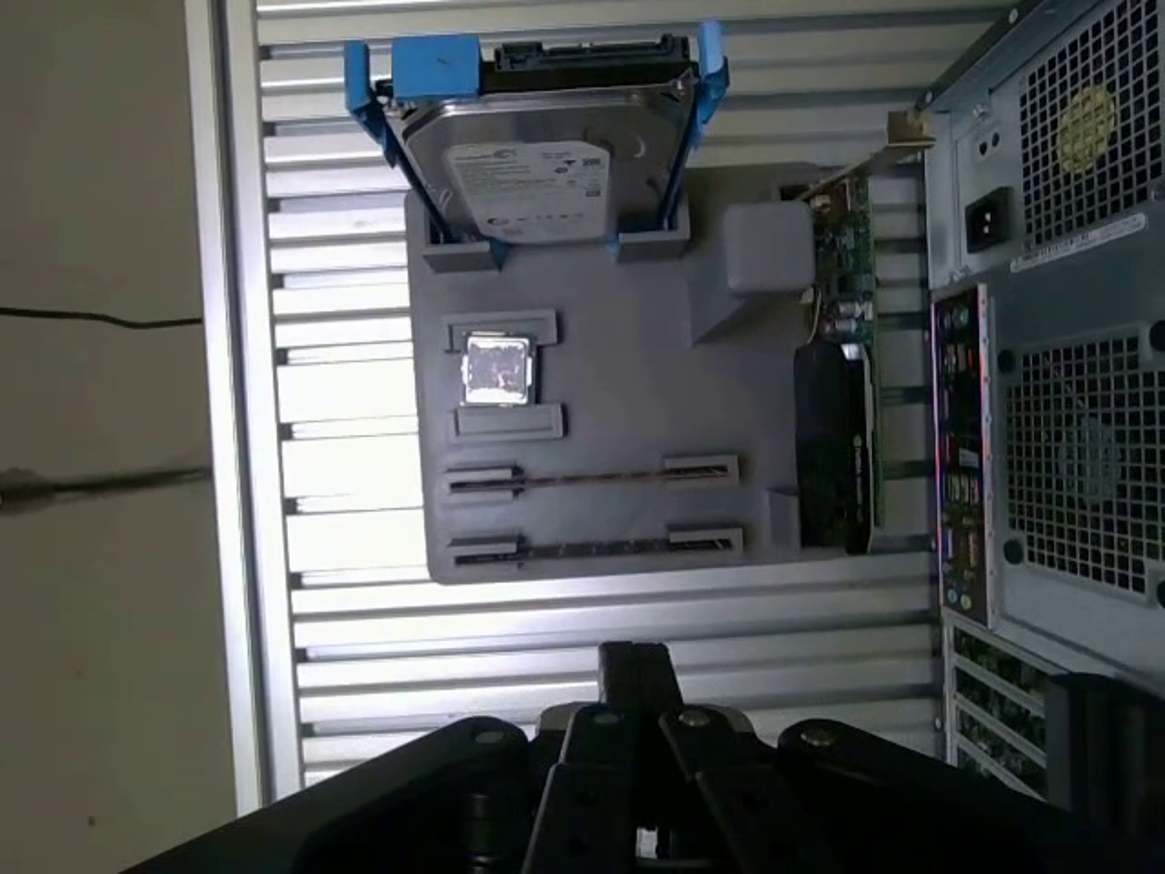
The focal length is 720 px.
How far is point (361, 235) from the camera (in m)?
0.375
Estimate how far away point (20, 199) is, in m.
1.149
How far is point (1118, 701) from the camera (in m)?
0.234
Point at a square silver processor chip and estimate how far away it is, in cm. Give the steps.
Pixel: (499, 359)
Edges: (461, 369), (532, 369)
Apparent span = 532 - 461 = 71 px
Physical span ≈ 3.5 cm
Distance from the camera = focal length · physical span / apparent span = 720 · 3.5 / 71 = 35.5 cm
